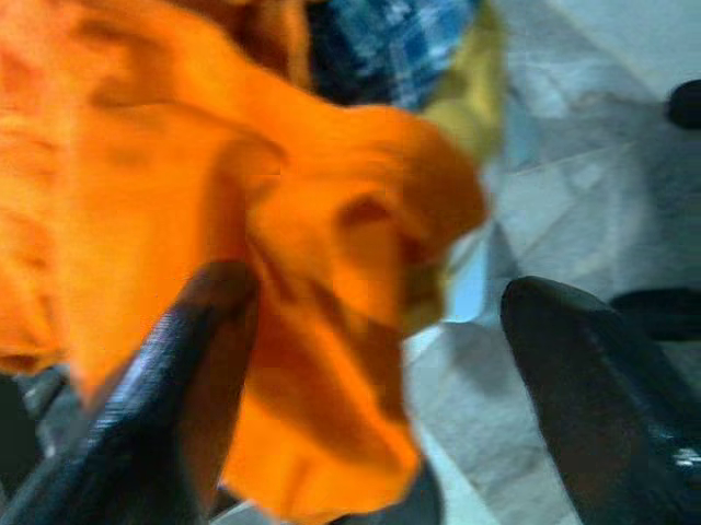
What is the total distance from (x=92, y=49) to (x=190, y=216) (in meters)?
0.063

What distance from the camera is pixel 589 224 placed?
25.09 inches

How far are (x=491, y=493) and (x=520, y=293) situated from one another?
2.243 feet

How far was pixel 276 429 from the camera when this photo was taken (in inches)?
4.35

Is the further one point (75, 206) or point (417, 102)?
point (417, 102)

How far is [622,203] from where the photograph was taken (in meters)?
0.623

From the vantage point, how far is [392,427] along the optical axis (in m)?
0.107

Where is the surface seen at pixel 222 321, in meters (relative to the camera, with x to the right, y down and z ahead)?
(-0.021, 0.010, 0.073)

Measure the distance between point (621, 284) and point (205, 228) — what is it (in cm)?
65.2

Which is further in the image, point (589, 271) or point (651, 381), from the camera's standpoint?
point (589, 271)

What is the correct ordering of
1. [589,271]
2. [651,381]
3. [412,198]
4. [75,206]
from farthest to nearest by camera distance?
[589,271]
[75,206]
[412,198]
[651,381]

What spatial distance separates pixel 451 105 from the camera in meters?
0.146

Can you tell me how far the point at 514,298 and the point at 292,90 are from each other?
0.075 meters

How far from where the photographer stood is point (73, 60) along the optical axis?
0.427 feet

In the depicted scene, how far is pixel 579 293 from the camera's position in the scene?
0.082 meters

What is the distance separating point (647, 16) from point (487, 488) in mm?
728

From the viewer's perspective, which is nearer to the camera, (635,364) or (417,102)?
(635,364)

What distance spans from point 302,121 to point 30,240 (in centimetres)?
14.3

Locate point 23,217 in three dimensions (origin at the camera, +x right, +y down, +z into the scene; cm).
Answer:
(-13.5, -1.8, 18.3)

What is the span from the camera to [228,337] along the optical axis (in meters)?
0.076

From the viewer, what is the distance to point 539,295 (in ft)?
0.292

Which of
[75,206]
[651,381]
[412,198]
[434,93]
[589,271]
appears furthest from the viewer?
[589,271]

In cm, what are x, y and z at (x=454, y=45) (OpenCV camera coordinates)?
(3.5, -7.3, 15.1)
